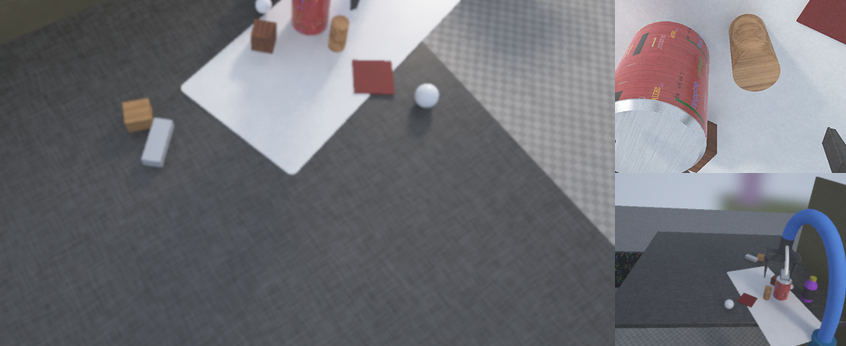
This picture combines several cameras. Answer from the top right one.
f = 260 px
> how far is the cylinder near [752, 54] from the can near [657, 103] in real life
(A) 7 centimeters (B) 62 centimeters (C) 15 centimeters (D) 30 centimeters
A
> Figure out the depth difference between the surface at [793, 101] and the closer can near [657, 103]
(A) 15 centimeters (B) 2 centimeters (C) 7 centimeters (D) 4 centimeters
A
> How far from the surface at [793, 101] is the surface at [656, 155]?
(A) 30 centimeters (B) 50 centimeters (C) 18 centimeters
C
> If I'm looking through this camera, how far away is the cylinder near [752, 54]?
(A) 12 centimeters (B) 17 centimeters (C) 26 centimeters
B
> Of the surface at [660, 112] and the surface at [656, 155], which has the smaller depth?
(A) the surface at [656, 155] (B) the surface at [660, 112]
B
